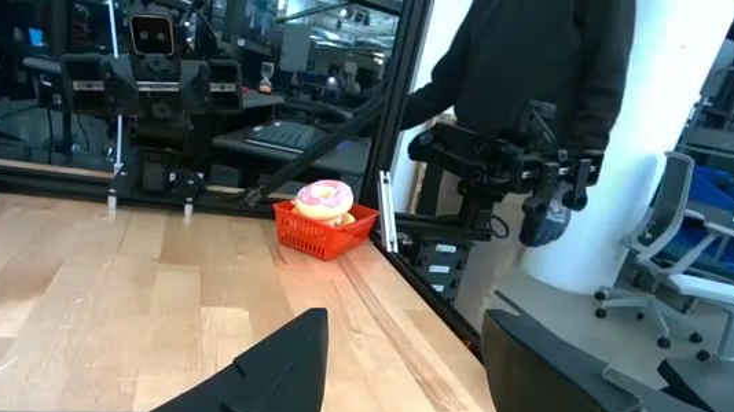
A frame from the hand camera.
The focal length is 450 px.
Input: What's the camera's distance to the red basket at (x=318, y=239)?
A. 100 cm B. 40 cm C. 25 cm D. 63 cm
Output: D.
Input: For my lab report, what is the width of the pink-iced donut at (x=323, y=201)?
A. 8 cm B. 13 cm
Output: A.
Input: Not the pixel distance, the real one: how far is the red basket at (x=318, y=239) from the pink-iced donut at (x=323, y=201)?
A. 6 cm B. 11 cm
Output: A.
Input: i need the depth for the pink-iced donut at (x=323, y=201)
A. 63 cm B. 32 cm C. 16 cm
Output: A.
